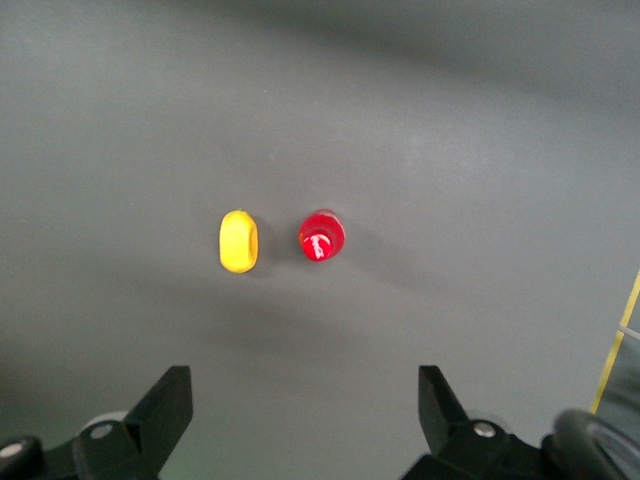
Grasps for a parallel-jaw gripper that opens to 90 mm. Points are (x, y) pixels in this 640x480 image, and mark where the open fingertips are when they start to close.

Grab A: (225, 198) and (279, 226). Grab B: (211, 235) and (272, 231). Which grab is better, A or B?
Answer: B

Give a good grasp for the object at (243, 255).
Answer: [[218, 241], [265, 241]]

